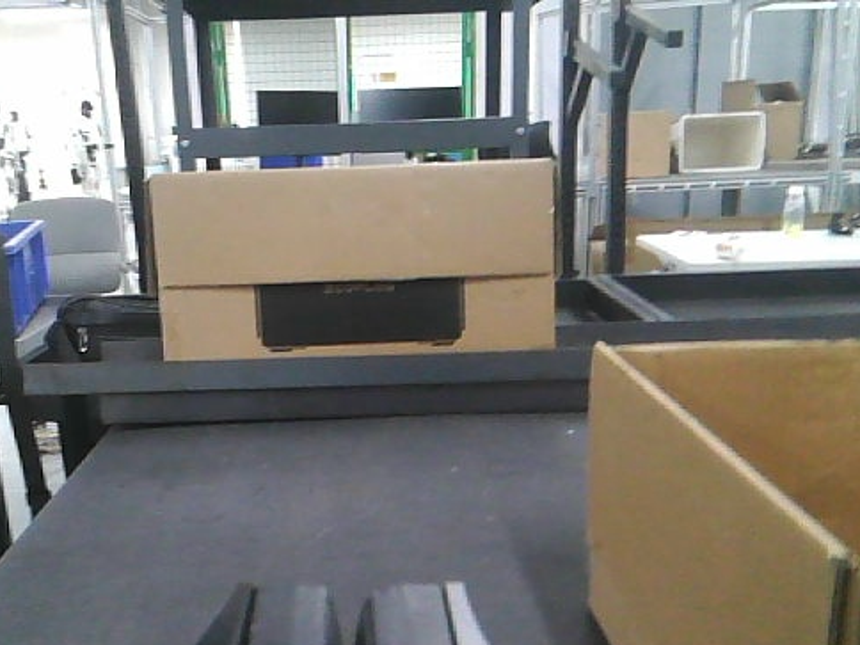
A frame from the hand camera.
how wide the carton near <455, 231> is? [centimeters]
The carton near <455, 231>: about 21.1 centimeters.
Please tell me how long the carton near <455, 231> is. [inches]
17.6 inches or so.
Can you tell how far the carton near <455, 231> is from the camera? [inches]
Estimated at 39.2 inches.
